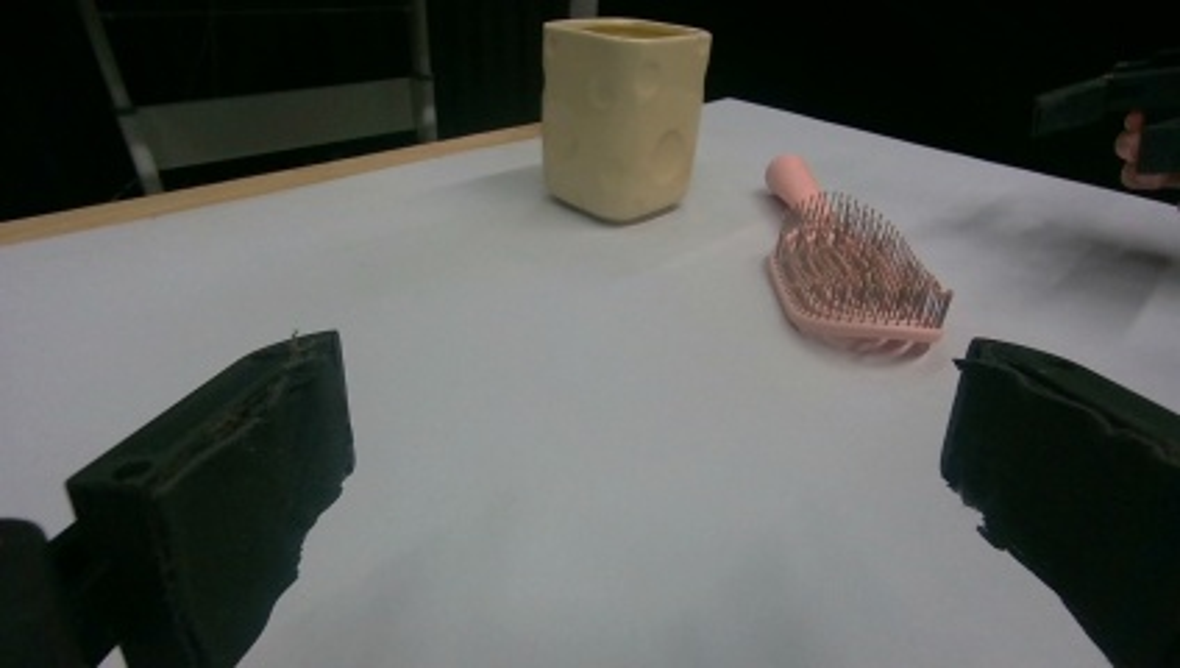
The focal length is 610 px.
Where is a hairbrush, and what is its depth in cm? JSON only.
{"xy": [858, 290], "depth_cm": 30.8}
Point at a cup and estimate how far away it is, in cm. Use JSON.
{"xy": [624, 62], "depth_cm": 33.0}
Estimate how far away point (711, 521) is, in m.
0.195
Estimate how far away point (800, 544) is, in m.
0.190
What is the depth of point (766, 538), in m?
0.191
